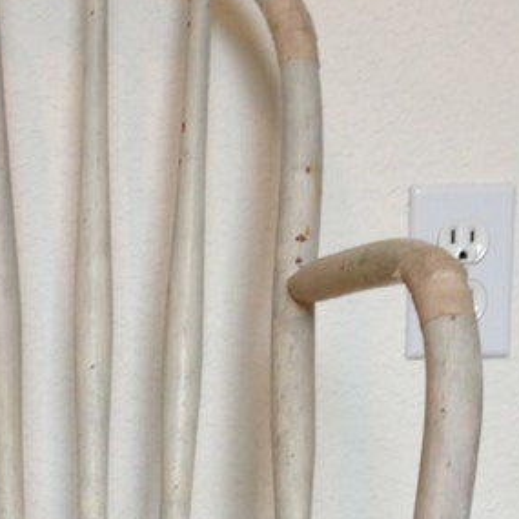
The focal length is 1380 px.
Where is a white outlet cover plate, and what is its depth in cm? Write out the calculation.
Pixel: (483, 272)
Edges: (459, 184), (487, 357)
Size in pixels = sqrt((487 - 459)**2 + (357 - 184)**2) = 175 px
Real size ~ 11.3 cm
Depth = focal length * real size / size in pixels = 1380 * 11.3 / 175 = 89.1 cm
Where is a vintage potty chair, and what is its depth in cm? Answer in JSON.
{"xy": [104, 401], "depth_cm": 78.4}
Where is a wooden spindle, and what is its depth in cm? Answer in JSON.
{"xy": [0, 252], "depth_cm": 77.8}
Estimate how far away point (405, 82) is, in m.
0.88
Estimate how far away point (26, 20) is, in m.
0.87
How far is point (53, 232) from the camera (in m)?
0.88
